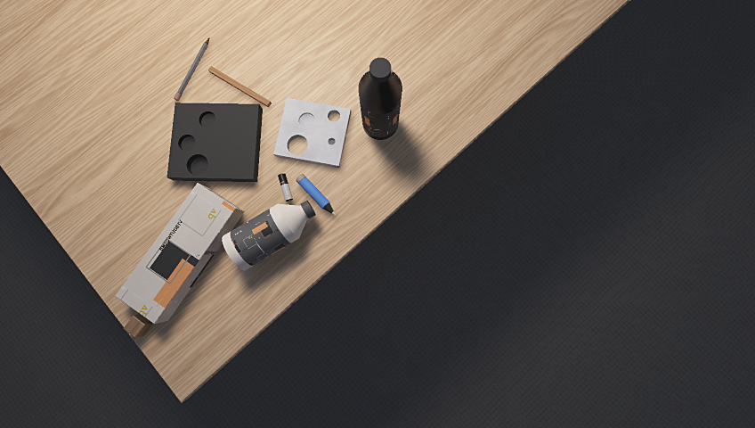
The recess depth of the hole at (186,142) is 10 mm.
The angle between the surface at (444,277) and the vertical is 90 degrees.
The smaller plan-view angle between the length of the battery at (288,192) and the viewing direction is 15 degrees.
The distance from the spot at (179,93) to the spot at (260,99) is 156 mm.
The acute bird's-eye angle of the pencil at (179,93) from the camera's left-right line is 67 degrees.
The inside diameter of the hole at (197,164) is 39 mm.
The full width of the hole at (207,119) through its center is 31 mm.
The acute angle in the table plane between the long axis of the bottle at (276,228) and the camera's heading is 62 degrees.
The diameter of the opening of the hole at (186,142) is 31 mm.
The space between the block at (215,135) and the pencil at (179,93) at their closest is 14 mm.
